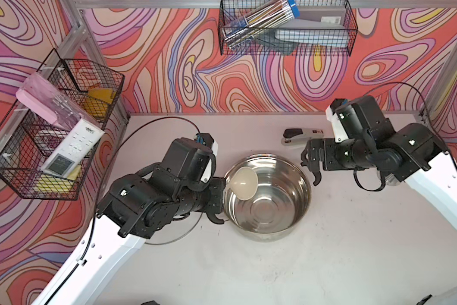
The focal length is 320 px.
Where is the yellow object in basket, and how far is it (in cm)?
(97, 102), 79.0 cm
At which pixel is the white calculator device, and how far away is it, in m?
(64, 160), 0.702 m
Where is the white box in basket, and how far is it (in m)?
(321, 25), 0.900 m
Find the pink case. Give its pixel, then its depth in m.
(59, 106), 0.734 m
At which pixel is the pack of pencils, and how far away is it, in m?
(284, 9), 0.791 m
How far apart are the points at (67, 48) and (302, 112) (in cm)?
81.0
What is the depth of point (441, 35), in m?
1.020
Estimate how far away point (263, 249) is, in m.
0.889
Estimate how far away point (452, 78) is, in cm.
110.6
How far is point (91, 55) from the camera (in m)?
1.030
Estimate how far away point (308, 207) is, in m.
0.853
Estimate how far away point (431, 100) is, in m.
1.199
